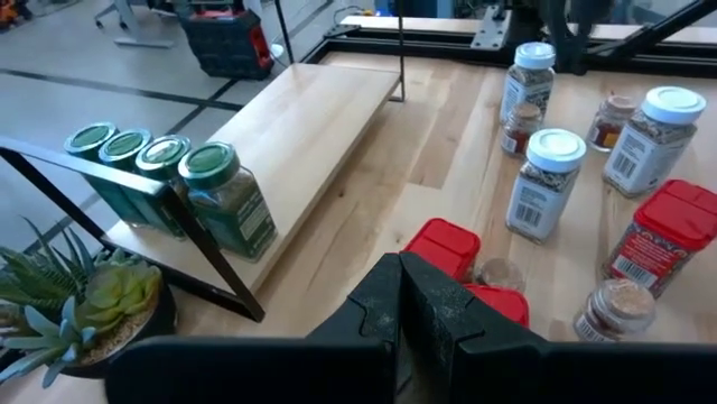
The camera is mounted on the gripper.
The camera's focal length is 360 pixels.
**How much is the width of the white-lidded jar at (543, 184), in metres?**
0.046

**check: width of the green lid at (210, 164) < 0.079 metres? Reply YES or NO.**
YES

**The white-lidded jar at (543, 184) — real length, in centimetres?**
11.0

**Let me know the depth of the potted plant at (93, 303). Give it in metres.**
0.284

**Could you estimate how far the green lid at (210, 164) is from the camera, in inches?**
10.8

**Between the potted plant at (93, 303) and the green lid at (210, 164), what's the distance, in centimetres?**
14.6

